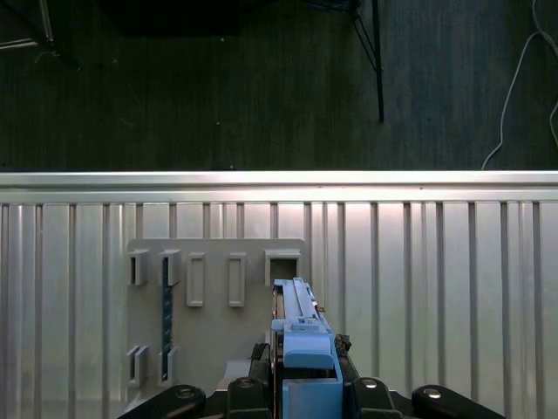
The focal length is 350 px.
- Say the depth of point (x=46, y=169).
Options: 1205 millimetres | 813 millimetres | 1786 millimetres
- 1205 millimetres
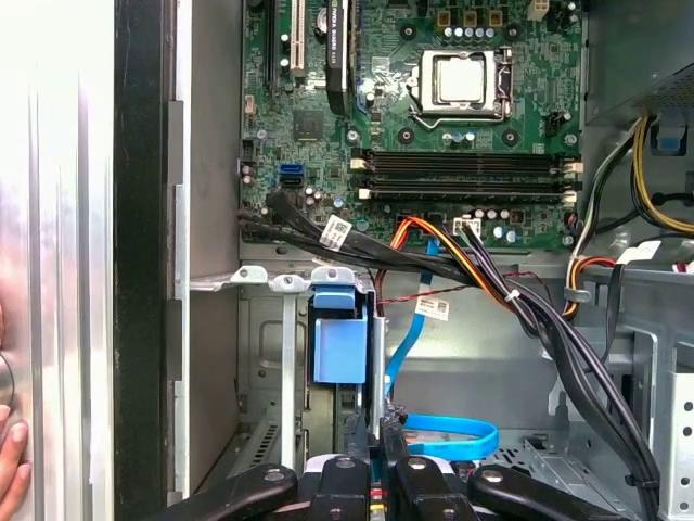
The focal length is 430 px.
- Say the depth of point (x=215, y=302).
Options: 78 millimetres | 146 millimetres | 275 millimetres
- 275 millimetres
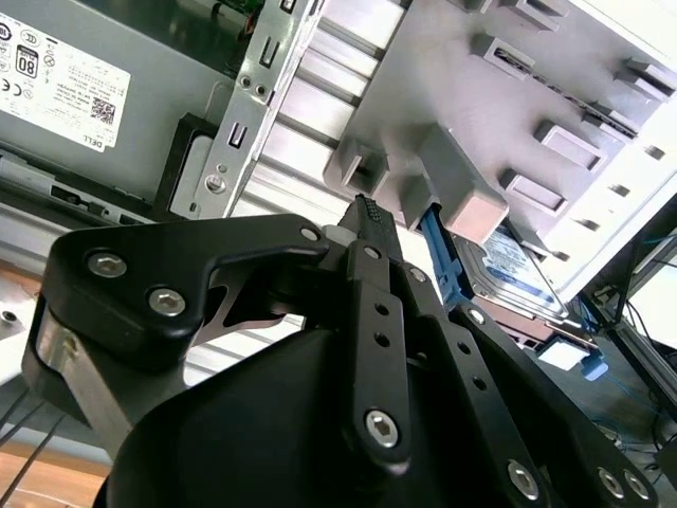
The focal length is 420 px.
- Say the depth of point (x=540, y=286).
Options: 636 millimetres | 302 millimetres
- 302 millimetres
